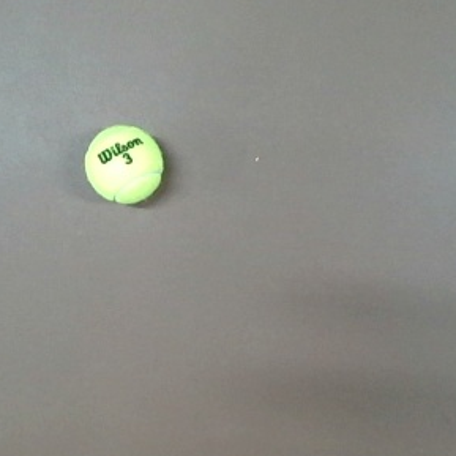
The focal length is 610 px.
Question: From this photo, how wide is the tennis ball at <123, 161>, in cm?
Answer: 6.7 cm.

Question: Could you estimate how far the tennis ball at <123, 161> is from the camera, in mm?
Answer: 519 mm.

